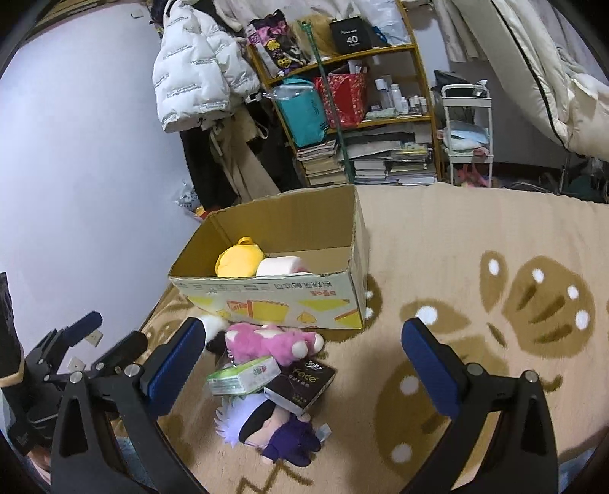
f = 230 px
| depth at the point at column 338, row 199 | 0.304 m |
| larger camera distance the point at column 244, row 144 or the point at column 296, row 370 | the point at column 244, row 144 |
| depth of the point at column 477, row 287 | 0.237 m |
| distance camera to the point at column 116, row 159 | 0.815 m |
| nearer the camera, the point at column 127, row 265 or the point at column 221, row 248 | the point at column 221, row 248 |
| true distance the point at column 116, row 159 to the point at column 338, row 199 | 1.164 m |
